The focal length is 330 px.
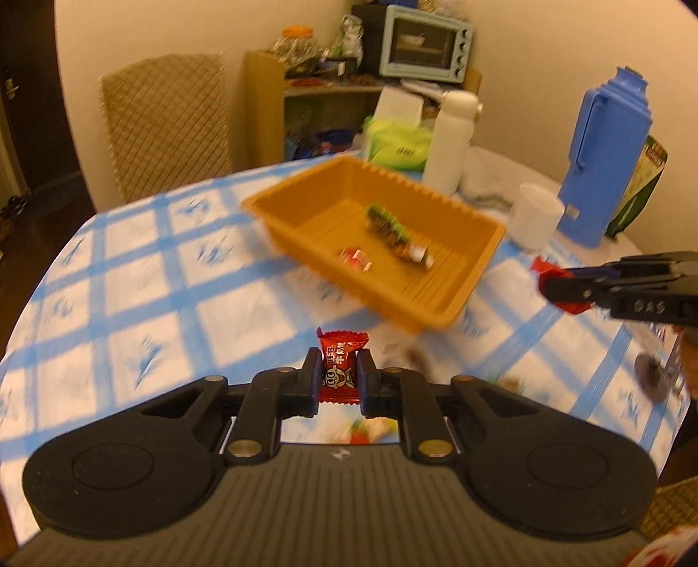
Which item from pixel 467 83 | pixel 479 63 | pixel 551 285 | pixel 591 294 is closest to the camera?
pixel 591 294

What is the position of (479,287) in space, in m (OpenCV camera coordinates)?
(0.183, 0.016, 0.402)

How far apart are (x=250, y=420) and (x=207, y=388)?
0.077 feet

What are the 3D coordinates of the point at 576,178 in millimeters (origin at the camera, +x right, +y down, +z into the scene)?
(444, -184, 474)

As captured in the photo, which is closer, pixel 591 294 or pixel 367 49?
pixel 591 294

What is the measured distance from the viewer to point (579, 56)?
0.713m

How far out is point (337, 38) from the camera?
3.773 ft

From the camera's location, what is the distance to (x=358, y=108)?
55.51 inches

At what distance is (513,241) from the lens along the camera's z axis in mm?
478

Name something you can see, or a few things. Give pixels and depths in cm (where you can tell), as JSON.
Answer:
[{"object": "small red candy", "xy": [356, 257]}, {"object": "orange tray", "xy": [453, 244], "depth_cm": 44.3}, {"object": "white cup", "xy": [534, 215], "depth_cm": 42.3}, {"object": "white bottle", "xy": [452, 140], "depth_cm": 49.6}, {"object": "blue jug", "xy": [604, 157], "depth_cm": 40.8}, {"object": "green-and-white wrapped snack", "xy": [395, 234], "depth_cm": 42.5}]

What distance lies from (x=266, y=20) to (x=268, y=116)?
1.536 feet

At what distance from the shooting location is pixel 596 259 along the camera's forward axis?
1.586 ft

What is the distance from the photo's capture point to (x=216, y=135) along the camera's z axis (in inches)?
40.42

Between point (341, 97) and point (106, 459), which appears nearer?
point (106, 459)

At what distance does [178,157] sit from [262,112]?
13.49 inches

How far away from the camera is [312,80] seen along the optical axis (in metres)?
0.973

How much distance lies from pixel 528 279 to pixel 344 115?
1267 millimetres

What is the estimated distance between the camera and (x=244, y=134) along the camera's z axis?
1288 millimetres
